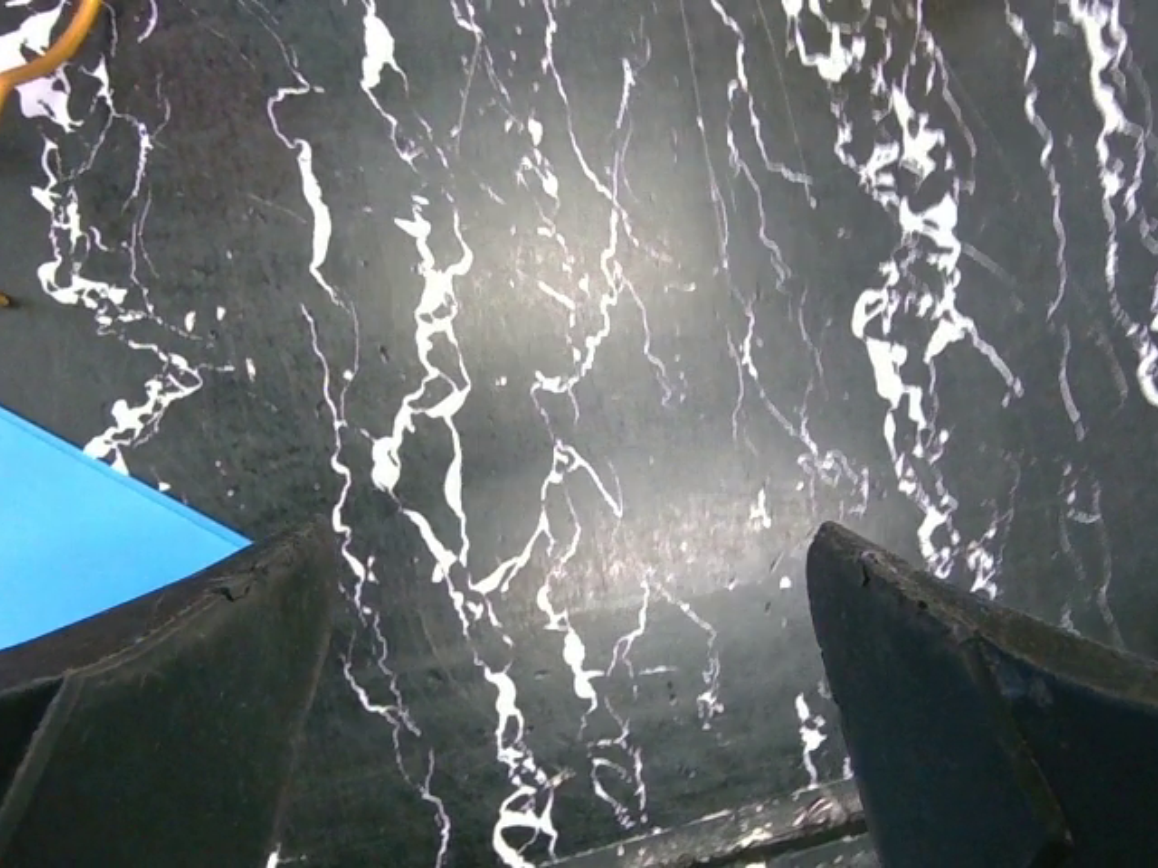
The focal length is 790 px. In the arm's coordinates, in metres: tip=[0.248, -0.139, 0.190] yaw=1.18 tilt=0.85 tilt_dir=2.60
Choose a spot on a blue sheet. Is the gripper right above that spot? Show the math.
Blue sheet: at (8, 537)
Where the gripper would land: (507, 468)
Offset right in the picture ≈ -0.187 m
Offset up in the picture ≈ -0.023 m
Picture right, in the arm's axes = (cos(yaw), sin(yaw)) = (cos(1.18), sin(1.18)) = (0.381, 0.925)
Picture up, in the arm's axes = (-sin(yaw), cos(yaw)) = (-0.925, 0.381)
Move = offset right * picture right + offset up * picture up = -0.187 * (0.381, 0.925) + (-0.023) * (-0.925, 0.381) = (-0.050, -0.182) m
Target = tip + move = (0.248, -0.139) + (-0.050, -0.182) = (0.198, -0.321) m
Length of the move = sqrt((-0.050)^2 + (-0.182)^2) = 0.189 m
Lined up (within 0.02 m)? 0.189 >= 0.02, so no
